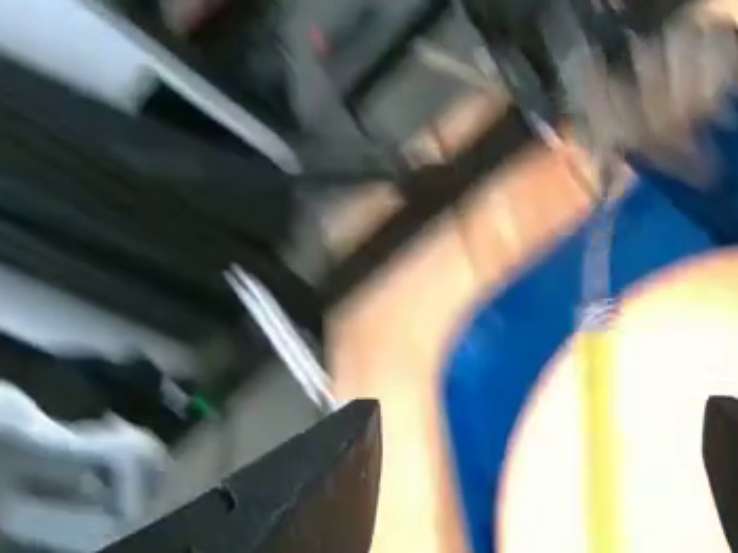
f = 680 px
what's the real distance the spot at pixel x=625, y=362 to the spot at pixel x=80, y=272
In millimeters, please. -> That's roughly 2871 mm.
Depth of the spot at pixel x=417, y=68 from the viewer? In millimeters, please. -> The camera is 950 mm from the spot at pixel x=417, y=68.
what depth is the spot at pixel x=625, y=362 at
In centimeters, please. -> Its depth is about 38.8 cm.
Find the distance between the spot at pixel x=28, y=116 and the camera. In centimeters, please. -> About 60.0 cm from the camera.
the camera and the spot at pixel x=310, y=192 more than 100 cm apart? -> nope
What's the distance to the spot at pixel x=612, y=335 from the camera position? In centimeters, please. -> Looks like 39.1 cm.
